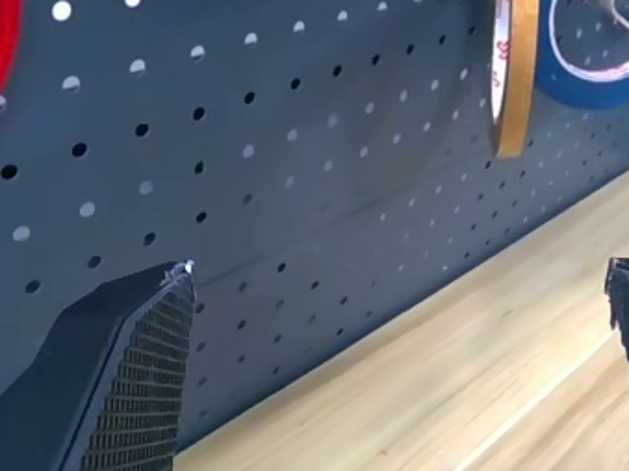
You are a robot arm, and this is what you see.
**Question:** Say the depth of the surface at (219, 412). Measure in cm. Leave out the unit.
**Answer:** 37.1

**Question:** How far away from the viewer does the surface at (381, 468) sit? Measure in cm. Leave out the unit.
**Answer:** 35.9

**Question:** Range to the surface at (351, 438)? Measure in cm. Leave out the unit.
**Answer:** 37.2

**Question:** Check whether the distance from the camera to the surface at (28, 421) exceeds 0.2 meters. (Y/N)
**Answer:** N

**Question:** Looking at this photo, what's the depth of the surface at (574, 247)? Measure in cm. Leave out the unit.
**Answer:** 51.2

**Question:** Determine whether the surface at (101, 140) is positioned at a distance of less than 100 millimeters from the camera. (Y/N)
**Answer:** N

